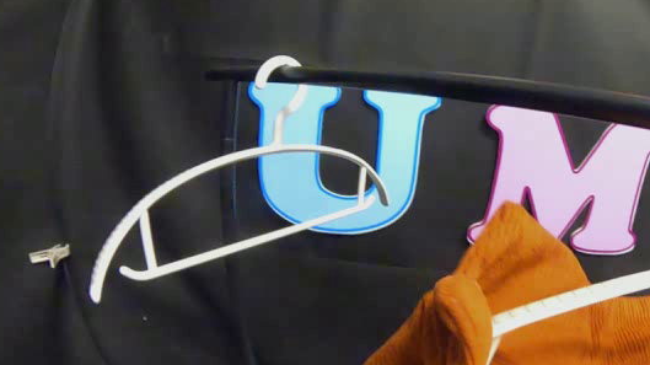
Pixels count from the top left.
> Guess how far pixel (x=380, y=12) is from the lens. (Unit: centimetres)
around 63.2cm
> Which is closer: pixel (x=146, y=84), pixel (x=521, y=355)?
pixel (x=521, y=355)
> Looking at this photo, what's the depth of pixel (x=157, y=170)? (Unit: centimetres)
around 77.8cm
